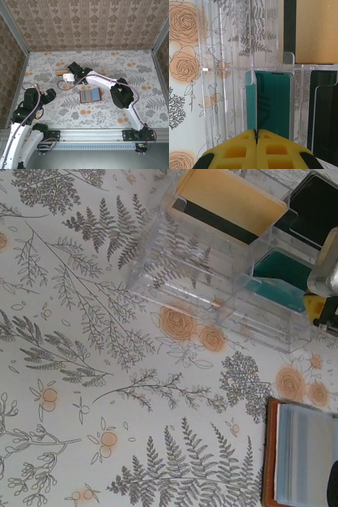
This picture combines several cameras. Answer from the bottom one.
**From where this photo was taken, how far away is the gold card at column 230, row 201? Measure in centimeters.**
~29.1 centimeters

**gripper has to go right for the gold card at column 230, row 201?**
yes

